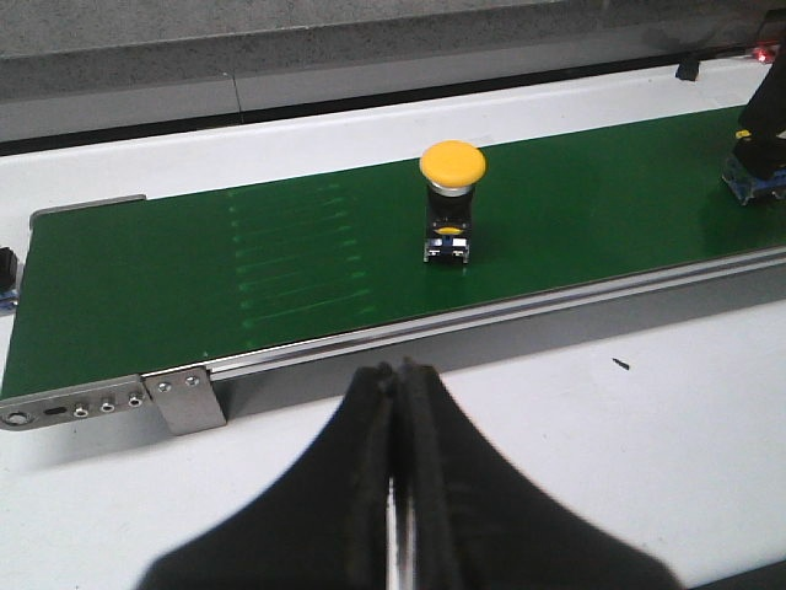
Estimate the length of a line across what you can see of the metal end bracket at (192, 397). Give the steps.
Physical span ≈ 3.4 cm
Opposite edges: (160, 410), (213, 390)
Apparent span = √((213 − 160)² + (410 − 390)²) = 57 px
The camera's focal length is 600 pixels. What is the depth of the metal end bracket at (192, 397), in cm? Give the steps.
Distance = focal length × physical span / apparent span = 600 × 3.4 / 57 = 35.8 cm
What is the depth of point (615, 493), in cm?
36.6
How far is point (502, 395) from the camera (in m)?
0.409
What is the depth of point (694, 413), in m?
0.401
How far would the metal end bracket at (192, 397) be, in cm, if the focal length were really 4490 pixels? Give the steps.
Distance = focal length × physical span / apparent span = 4490 × 3.4 / 57 = 267.8 cm
